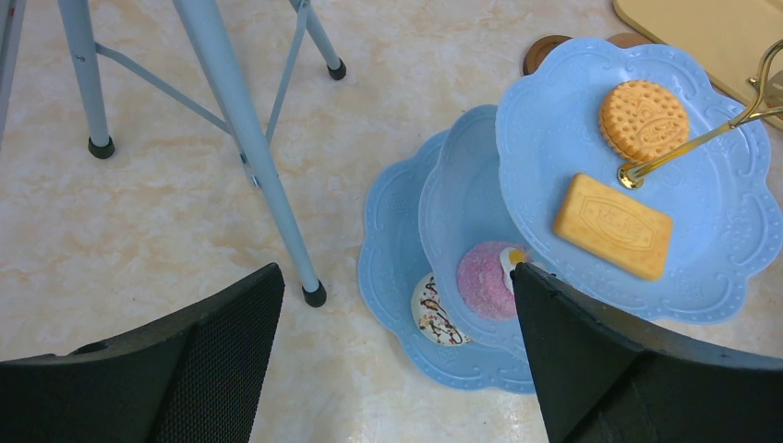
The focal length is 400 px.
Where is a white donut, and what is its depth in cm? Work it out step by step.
Location: (432, 314)
Opposite edges: (416, 285), (452, 346)
Apparent size = √((452 - 416)² + (346 - 285)²) = 71 px
Real size ≈ 6.0 cm
Distance from the camera = focal length × real size / apparent size = 400 × 6.0 / 71 = 33.8 cm
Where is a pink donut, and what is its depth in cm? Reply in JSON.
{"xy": [487, 279], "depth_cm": 25.8}
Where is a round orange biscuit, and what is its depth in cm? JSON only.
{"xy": [643, 120], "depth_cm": 20.7}
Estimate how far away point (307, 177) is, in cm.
40.1
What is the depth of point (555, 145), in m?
0.208
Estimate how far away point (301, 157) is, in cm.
40.7
